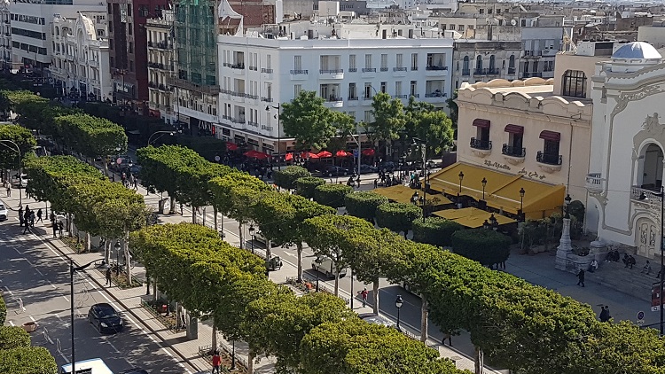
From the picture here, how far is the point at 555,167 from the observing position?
6790 centimetres

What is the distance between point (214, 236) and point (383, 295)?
1265 centimetres

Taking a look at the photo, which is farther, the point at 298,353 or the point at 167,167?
the point at 167,167

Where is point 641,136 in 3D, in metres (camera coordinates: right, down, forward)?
(21.31, -3.45, 58.96)

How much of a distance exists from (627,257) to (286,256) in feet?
77.5

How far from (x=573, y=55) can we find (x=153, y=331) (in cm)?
4393

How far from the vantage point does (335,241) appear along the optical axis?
156 feet

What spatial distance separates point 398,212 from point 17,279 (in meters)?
26.4

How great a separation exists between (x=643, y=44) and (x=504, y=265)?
64.4 ft

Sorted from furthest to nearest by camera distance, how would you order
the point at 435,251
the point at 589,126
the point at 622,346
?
the point at 589,126 > the point at 435,251 > the point at 622,346

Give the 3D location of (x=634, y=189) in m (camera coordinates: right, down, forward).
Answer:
(20.97, 0.15, 59.35)

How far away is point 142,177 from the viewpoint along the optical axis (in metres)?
71.8

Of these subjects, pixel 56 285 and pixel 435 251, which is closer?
pixel 435 251

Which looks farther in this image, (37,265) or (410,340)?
(37,265)

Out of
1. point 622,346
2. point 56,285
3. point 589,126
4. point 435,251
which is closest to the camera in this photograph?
point 622,346

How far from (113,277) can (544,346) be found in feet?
106

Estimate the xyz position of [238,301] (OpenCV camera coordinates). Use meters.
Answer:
(-4.10, 5.04, 37.72)

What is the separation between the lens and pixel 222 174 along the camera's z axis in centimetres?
6293

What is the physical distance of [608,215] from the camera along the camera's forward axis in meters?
61.4

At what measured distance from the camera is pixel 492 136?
74655mm

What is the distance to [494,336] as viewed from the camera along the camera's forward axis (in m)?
35.9

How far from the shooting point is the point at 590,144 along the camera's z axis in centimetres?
6464

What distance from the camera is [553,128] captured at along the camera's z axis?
6873cm
